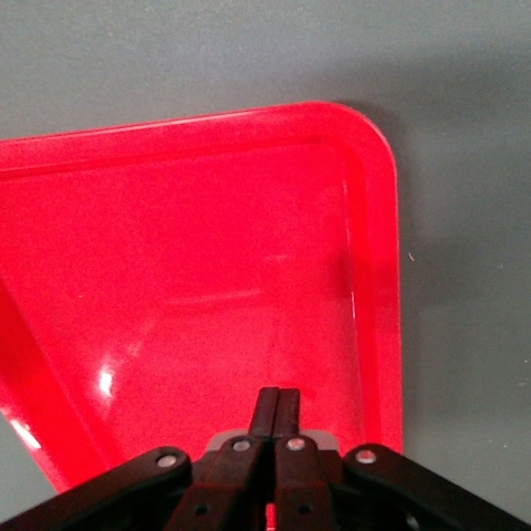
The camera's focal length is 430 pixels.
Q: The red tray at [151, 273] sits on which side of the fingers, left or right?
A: left
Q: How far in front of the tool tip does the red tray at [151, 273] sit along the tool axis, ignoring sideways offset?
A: 9.8 cm
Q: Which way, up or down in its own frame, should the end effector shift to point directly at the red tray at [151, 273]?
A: up
